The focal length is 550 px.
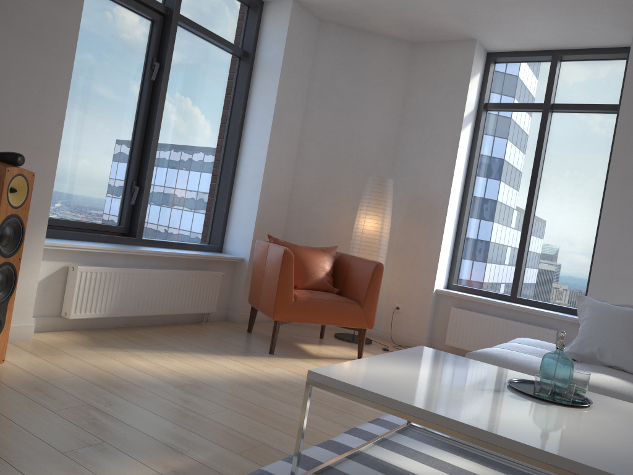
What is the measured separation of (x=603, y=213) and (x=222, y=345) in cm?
323

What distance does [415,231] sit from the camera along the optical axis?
537 cm

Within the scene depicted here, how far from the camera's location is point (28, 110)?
10.4ft

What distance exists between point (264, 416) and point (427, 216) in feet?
10.2

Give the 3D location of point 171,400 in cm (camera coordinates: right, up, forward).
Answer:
(-72, -81, 273)

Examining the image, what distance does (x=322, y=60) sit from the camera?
5.38 metres

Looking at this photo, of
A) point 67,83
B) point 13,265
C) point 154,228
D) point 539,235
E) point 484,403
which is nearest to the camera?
point 484,403

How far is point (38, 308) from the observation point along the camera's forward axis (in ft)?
11.7

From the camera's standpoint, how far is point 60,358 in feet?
10.2

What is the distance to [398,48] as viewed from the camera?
5522 mm

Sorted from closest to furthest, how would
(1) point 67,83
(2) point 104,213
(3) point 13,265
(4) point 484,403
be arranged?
1. (4) point 484,403
2. (3) point 13,265
3. (1) point 67,83
4. (2) point 104,213

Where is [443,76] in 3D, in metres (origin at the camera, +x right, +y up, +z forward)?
(1.24, 1.57, 5.35)

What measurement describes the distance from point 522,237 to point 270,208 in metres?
2.38

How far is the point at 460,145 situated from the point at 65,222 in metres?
3.52

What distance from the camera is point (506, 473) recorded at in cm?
249

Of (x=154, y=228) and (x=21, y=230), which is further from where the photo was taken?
(x=154, y=228)

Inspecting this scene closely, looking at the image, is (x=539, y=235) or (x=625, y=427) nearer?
(x=625, y=427)

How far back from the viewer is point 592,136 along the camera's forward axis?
5007mm

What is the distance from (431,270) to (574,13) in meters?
2.47

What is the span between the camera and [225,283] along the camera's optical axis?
5.01 m

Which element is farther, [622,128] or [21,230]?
[622,128]

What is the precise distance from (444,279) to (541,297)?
90 centimetres

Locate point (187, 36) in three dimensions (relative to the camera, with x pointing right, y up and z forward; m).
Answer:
(-1.09, 1.70, 4.64)
